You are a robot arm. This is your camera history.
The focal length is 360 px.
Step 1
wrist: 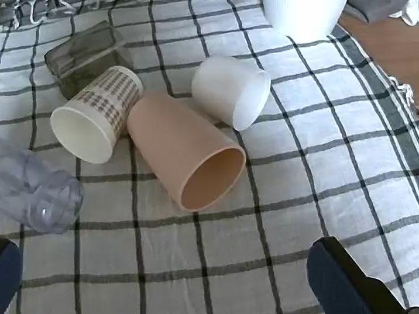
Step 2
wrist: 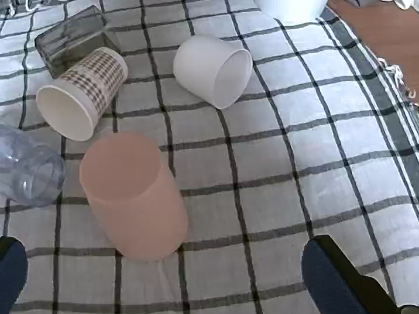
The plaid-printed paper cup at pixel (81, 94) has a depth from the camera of 346 mm.
